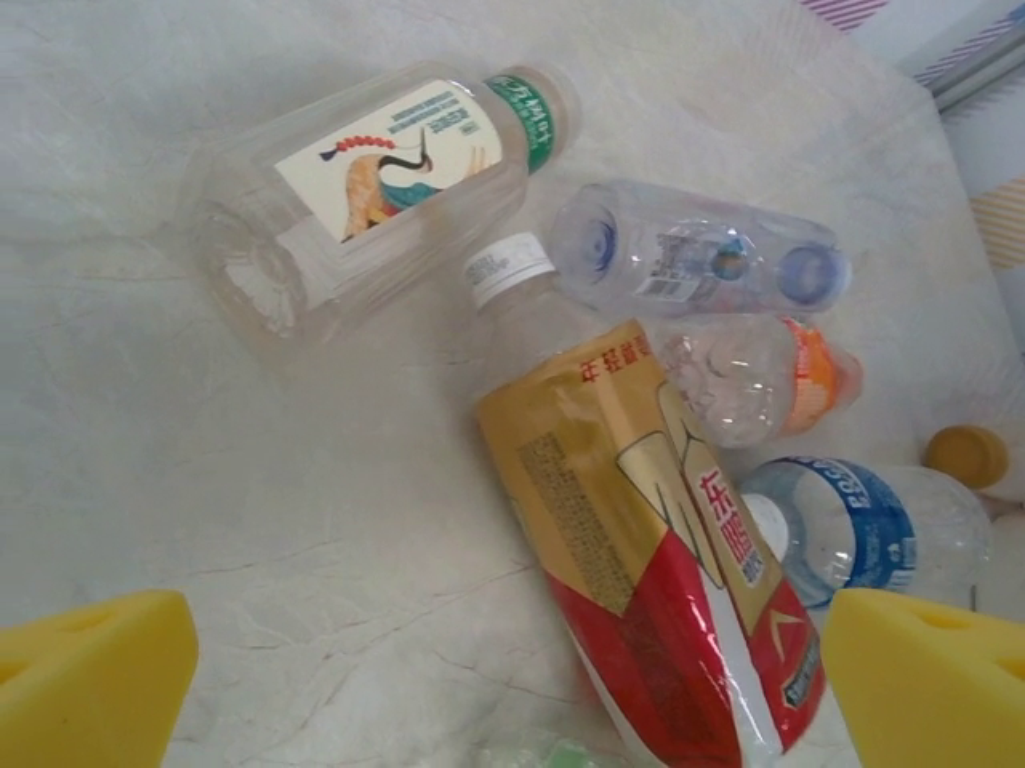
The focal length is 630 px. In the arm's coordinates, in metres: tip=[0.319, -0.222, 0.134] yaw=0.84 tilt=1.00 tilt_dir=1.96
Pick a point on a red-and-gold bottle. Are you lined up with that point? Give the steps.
Red-and-gold bottle: at (657, 560)
Spot straight below the gripper: (287, 639)
Error right in the image ≈ 0.088 m
Error up in the image ≈ 0.021 m
Image right, in the arm's axes = (cos(yaw), sin(yaw)) = (cos(0.84), sin(0.84)) = (0.667, 0.745)
Image up, in the arm's axes = (-sin(yaw), cos(yaw)) = (-0.745, 0.667)
Move = error right × image right + error up × image up = 0.088 × (0.667, 0.745) + 0.021 × (-0.745, 0.667) = (0.043, 0.080) m
Goal = tip + move = (0.319, -0.222) + (0.043, 0.080) = (0.362, -0.142) m
Distance to move = √(0.043² + 0.080²) = 0.091 m
Lined up (within 0.02 m)? 0.091 ≥ 0.02, so no
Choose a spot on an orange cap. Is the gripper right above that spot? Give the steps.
Orange cap: at (966, 456)
Spot straight below the gripper: (287, 639)
Error right in the image ≈ 0.395 m
Error up in the image ≈ 0.106 m
Image right, in the arm's axes = (cos(yaw), sin(yaw)) = (cos(0.84), sin(0.84)) = (0.667, 0.745)
Image up, in the arm's axes = (-sin(yaw), cos(yaw)) = (-0.745, 0.667)
Move = error right × image right + error up × image up = 0.395 × (0.667, 0.745) + 0.106 × (-0.745, 0.667) = (0.184, 0.365) m
Goal = tip + move = (0.319, -0.222) + (0.184, 0.365) = (0.503, 0.143) m
Distance to move = √(0.184² + 0.365²) = 0.409 m
Lined up (within 0.02 m)? 0.409 ≥ 0.02, so no
